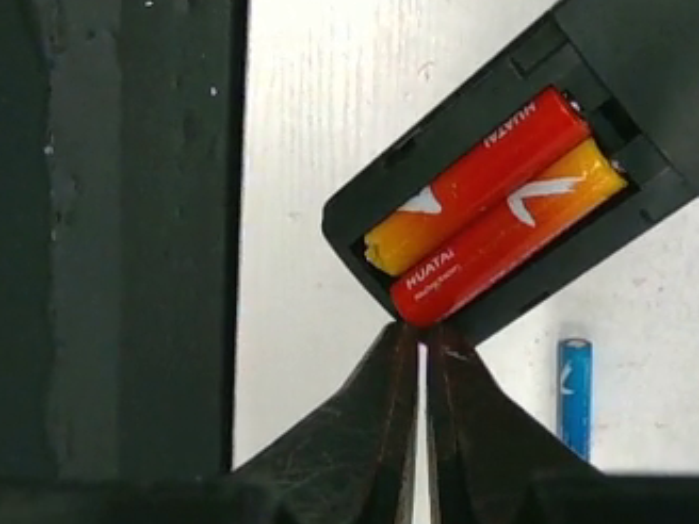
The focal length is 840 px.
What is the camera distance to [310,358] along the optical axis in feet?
0.98

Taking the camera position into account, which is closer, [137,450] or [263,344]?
[263,344]

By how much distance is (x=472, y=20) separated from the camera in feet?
0.84

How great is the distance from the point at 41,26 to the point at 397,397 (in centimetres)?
22.9

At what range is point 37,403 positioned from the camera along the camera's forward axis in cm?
32.3

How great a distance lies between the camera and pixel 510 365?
282 mm

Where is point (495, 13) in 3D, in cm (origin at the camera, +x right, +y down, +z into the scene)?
(4.5, -7.7, 25.5)

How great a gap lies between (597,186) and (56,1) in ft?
0.72

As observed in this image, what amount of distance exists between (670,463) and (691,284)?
0.06 meters

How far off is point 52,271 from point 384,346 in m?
0.21

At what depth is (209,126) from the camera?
0.934 ft

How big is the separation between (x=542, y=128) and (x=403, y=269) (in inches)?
1.39

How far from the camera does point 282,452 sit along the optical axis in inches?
3.52

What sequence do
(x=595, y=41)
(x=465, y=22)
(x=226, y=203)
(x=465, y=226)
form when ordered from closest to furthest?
(x=595, y=41) → (x=465, y=226) → (x=465, y=22) → (x=226, y=203)

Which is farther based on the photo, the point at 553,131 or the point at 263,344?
the point at 263,344

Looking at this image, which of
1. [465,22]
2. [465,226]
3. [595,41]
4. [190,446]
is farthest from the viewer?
[190,446]

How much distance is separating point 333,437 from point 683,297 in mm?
204

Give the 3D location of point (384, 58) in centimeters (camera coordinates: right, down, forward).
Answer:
(1.2, -6.5, 26.6)

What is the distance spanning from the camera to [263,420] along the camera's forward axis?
0.31 meters

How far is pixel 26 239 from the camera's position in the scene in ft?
1.01

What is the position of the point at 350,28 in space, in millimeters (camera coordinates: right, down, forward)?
(1, -74, 266)

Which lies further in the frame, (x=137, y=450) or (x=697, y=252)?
(x=137, y=450)

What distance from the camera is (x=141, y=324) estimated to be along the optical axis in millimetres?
307
